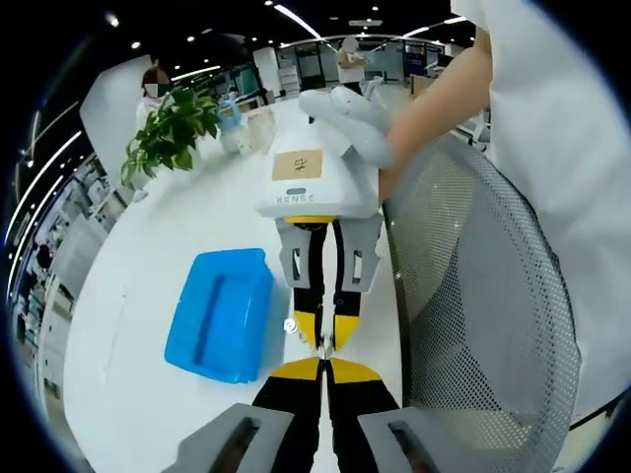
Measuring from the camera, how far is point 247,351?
20.1cm

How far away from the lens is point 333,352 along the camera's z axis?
22.3 centimetres

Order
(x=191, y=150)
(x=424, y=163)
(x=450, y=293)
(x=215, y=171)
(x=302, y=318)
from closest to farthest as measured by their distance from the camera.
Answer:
(x=302, y=318)
(x=450, y=293)
(x=424, y=163)
(x=191, y=150)
(x=215, y=171)

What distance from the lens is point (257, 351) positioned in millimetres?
225

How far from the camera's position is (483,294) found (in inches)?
7.15

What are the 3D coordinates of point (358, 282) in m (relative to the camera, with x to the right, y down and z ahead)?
(0.026, 0.021, 0.169)

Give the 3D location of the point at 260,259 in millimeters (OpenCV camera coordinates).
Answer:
(-84, 4, 256)

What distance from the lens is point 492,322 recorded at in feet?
0.53

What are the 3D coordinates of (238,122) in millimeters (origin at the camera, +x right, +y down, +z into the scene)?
(-310, -467, 568)

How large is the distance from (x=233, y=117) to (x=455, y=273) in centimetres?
77.4

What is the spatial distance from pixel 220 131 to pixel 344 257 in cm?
73.6

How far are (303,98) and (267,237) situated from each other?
288mm

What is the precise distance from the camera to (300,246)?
0.557 ft

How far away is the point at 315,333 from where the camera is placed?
0.19m

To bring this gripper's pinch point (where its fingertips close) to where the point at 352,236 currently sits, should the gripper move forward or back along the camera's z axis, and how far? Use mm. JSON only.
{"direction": "forward", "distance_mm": 43}

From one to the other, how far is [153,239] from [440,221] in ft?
2.17

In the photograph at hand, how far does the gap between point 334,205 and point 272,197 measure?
3.0 centimetres

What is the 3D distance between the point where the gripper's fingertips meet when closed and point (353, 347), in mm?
121

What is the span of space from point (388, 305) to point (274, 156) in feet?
0.71

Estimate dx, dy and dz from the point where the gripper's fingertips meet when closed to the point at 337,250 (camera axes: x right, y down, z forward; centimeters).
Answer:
(0.5, -6.3, 5.3)

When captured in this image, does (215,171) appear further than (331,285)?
Yes

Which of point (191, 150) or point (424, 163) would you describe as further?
point (191, 150)

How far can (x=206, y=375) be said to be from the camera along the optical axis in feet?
0.55

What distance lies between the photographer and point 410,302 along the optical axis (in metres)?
0.27

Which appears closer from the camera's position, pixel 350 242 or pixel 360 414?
pixel 360 414

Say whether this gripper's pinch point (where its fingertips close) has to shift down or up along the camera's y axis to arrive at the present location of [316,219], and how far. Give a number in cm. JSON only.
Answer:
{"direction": "up", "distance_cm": 7.8}

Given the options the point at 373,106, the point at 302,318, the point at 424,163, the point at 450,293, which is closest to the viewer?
the point at 373,106
